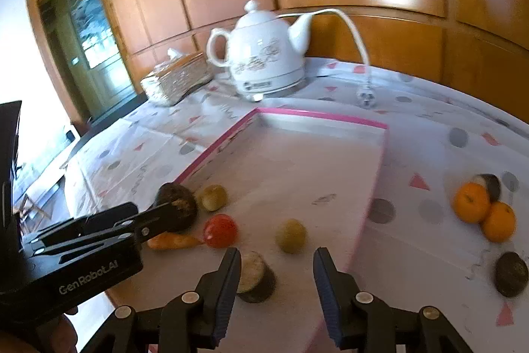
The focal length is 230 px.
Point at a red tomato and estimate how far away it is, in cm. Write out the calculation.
Pixel: (220, 225)
Edges: (220, 213), (220, 248)
Size in pixels = 248 - 213 = 35 px
True size ≈ 2.9 cm
Depth = focal length · true size / size in pixels = 230 · 2.9 / 35 = 19.1 cm
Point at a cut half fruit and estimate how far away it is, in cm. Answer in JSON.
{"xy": [254, 273], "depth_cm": 14.8}
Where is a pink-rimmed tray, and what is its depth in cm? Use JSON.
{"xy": [367, 192], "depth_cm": 21.0}
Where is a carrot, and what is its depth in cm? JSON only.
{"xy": [173, 240], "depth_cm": 19.4}
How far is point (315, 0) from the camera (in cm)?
36.2
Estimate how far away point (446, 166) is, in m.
0.221
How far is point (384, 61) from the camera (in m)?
0.376
